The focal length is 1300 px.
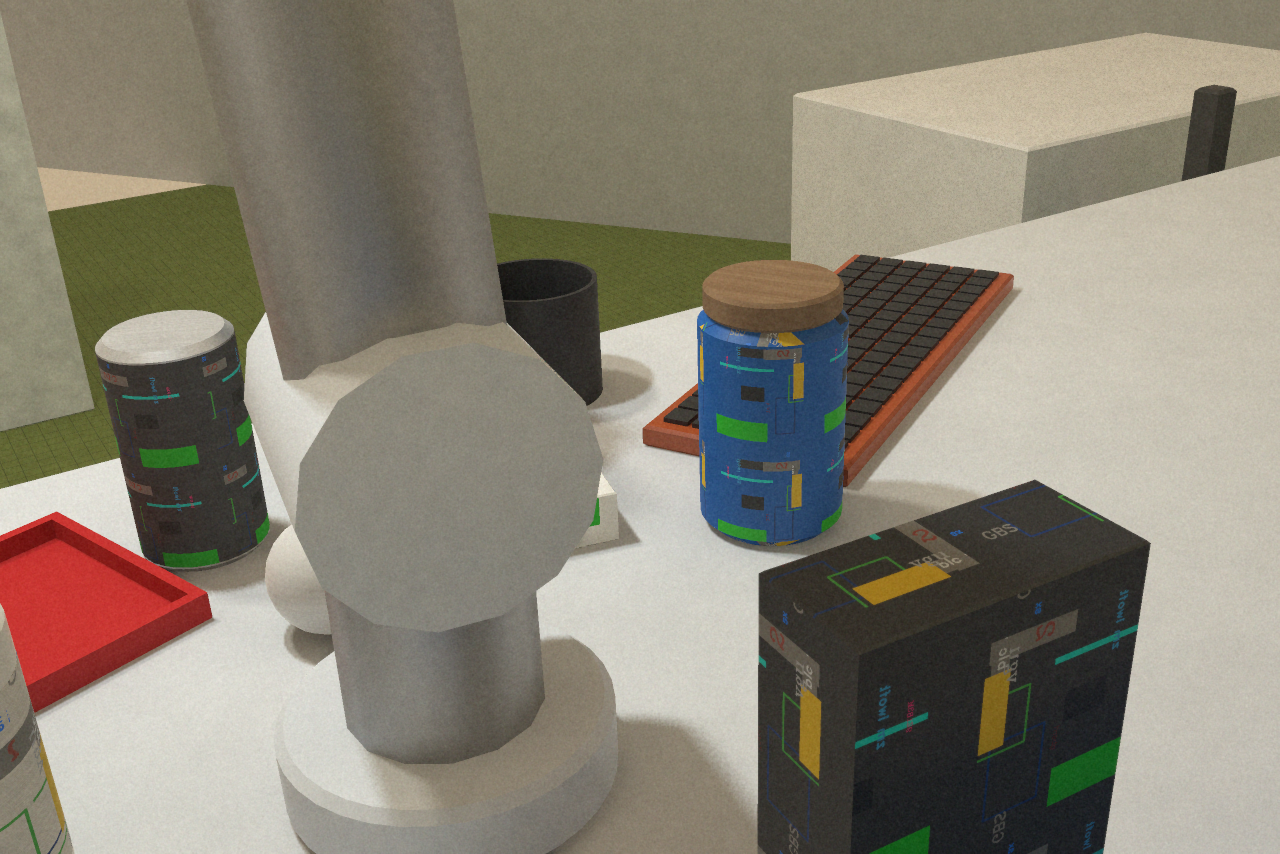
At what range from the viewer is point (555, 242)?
4207 mm

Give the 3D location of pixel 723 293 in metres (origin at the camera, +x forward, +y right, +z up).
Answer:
(0.630, 0.040, 0.065)

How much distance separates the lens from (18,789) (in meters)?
0.430

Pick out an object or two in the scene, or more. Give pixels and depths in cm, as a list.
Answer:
- jar [772,400]: 63.1 cm

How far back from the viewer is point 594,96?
4190 mm

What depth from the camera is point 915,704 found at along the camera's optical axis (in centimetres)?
31.4

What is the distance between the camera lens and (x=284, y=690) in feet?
1.890

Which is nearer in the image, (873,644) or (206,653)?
(873,644)

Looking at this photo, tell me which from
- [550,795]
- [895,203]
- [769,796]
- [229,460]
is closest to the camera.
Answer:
[769,796]

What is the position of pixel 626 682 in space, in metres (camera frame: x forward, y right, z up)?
(0.572, -0.006, -0.112)

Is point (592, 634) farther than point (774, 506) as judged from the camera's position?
No

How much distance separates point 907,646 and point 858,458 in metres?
0.434

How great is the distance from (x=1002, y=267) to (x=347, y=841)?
766mm

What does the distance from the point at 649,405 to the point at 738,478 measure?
191 mm

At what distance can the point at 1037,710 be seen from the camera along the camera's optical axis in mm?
339

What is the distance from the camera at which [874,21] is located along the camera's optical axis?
3717 mm

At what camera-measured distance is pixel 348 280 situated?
0.393 meters

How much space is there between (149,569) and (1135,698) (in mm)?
465
